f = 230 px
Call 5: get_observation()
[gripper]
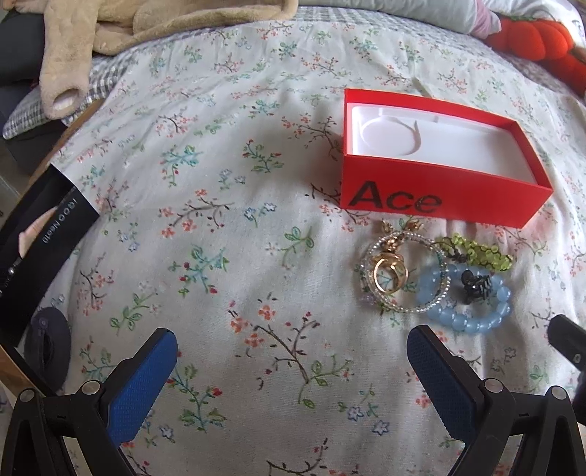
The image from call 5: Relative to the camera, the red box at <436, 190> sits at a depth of 172 mm.
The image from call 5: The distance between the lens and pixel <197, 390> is 138 mm.
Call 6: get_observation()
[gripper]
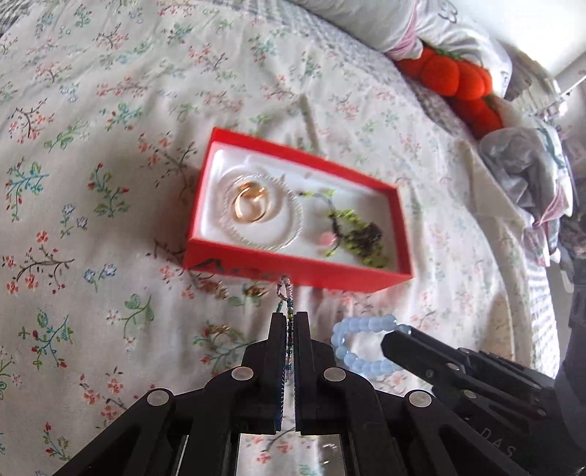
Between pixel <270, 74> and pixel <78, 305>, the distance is 363 mm.
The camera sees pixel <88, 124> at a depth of 172 mm.
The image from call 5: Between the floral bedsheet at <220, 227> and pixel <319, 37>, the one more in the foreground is the floral bedsheet at <220, 227>.
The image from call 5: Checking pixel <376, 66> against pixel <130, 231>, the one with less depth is pixel <130, 231>.
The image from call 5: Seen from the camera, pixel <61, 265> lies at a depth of 201 mm.
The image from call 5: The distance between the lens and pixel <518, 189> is 147 mm.
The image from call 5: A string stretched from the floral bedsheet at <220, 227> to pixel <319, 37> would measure 387 mm.
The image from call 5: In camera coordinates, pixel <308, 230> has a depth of 196 mm.
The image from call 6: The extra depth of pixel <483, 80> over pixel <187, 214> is 383 mm.
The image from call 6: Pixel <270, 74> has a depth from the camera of 329 mm.
